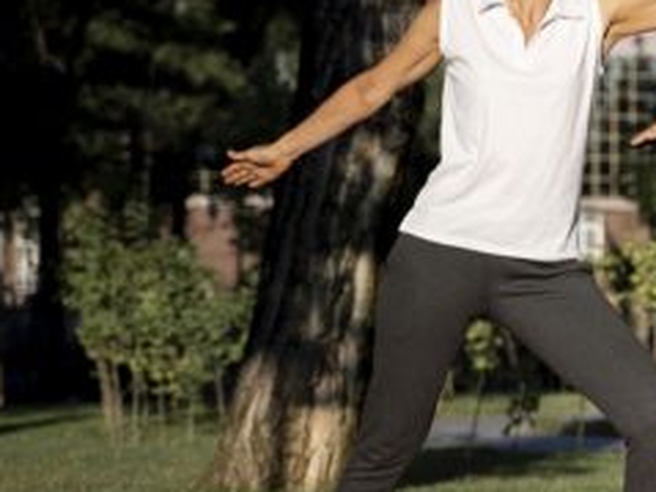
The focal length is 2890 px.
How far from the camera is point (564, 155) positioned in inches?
298

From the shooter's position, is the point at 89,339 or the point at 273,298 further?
the point at 89,339

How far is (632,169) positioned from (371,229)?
27247 millimetres

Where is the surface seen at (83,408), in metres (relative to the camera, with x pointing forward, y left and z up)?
(33.95, 2.84, -1.89)

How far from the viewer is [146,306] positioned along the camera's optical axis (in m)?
22.6

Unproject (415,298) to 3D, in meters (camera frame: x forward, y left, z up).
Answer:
(7.73, -0.23, -0.14)

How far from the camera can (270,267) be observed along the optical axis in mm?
15034

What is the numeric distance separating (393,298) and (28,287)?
4369 cm

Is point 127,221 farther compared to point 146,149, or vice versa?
point 146,149

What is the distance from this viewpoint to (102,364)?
2467 cm

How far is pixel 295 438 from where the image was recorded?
1513cm

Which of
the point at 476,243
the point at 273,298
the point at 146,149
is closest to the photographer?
the point at 476,243

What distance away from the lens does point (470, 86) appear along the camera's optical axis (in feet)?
25.0

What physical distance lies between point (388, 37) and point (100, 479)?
4.22m

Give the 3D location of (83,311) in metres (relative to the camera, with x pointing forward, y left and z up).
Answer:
(23.44, 1.96, -0.53)

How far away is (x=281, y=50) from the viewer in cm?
4584

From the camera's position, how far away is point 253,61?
4484 centimetres

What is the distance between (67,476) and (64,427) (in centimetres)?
923

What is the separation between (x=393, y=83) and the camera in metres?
7.83

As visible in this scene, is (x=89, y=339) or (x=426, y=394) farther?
(x=89, y=339)

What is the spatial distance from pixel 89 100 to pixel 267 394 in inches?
959

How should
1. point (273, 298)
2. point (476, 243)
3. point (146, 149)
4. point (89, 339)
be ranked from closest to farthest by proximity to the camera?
point (476, 243)
point (273, 298)
point (89, 339)
point (146, 149)

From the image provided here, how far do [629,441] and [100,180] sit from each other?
30.7 meters
